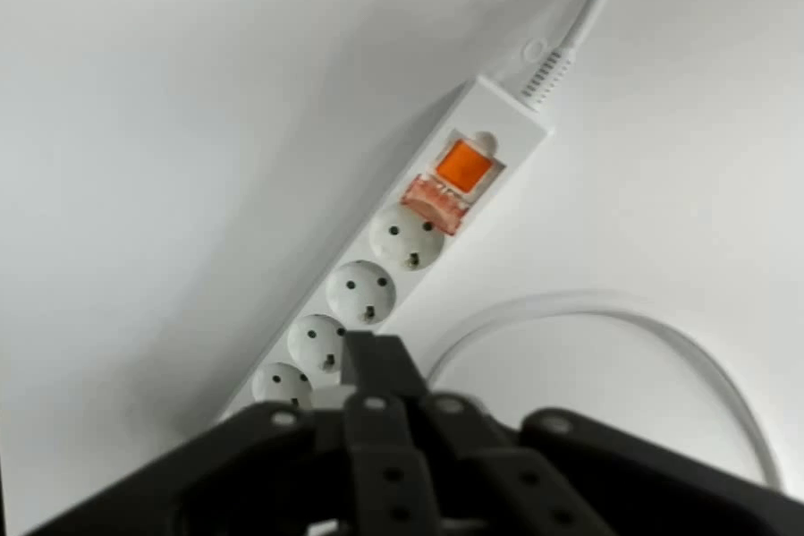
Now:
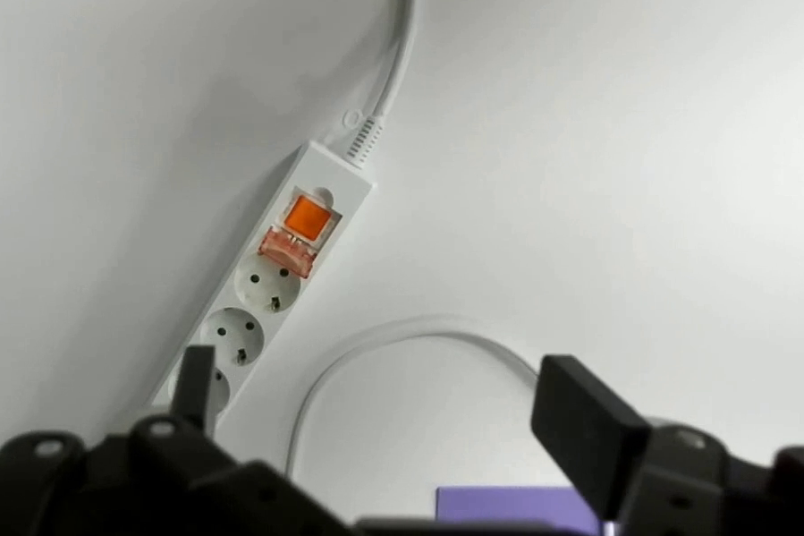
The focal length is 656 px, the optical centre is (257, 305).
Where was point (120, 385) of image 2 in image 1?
[241, 328]
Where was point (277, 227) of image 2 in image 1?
[426, 175]
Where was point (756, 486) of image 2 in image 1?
on the gripper
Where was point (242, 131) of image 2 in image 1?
[399, 63]
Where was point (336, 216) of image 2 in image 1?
[498, 166]
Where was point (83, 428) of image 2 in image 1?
[202, 366]
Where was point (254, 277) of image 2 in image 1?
[393, 229]
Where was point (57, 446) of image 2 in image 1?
on the gripper
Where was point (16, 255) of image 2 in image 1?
[150, 185]
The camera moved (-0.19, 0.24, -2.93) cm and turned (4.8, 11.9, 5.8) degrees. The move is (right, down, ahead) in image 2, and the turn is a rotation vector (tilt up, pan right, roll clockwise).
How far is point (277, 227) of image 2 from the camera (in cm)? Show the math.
In image 1: (426, 175)
Lens distortion: small
Corrected for the turn = (426, 175) rotated by (-4.8, -11.9, -5.8) degrees = (274, 225)
Shift in x = 274 - 277 = -3 px, too small to triangulate
Depth ~ 38.9 cm
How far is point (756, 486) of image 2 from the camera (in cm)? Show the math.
In image 1: it moves with the camera, so can't triangulate
Depth ~ 11.4 cm
